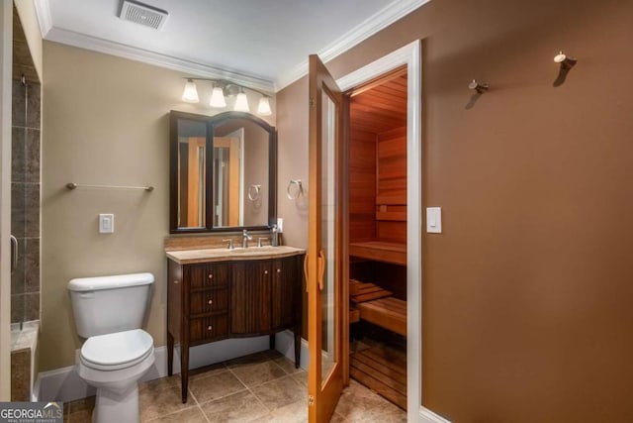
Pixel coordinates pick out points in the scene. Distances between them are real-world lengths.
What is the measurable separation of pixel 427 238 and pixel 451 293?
296 millimetres

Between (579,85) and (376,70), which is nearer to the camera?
(579,85)

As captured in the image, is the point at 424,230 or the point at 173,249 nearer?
the point at 424,230

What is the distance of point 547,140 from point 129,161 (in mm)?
2498

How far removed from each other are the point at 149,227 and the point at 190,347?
0.92 meters

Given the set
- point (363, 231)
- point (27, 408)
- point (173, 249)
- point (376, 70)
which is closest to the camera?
point (27, 408)

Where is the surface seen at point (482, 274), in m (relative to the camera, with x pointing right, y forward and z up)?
(0.75, 1.54, -0.29)

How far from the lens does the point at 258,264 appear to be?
2.45 m

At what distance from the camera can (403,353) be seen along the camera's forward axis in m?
2.96

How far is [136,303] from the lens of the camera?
2270 mm

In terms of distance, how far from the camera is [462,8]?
5.28 feet

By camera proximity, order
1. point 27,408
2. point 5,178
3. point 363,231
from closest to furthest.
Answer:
point 5,178, point 27,408, point 363,231

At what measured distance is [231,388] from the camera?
2348 millimetres

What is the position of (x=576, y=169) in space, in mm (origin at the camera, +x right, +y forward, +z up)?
(957, 1248, 153)

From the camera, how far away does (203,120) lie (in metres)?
2.69

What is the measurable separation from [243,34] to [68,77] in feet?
3.88

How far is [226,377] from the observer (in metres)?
2.51

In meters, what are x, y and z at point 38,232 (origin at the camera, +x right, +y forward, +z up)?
(-1.70, 2.07, -0.13)

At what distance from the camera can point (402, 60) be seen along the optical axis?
74.6 inches

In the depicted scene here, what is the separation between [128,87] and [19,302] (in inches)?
60.7

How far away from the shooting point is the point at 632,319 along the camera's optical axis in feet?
3.69

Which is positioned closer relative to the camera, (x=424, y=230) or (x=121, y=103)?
(x=424, y=230)

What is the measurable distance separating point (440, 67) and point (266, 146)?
1713 mm
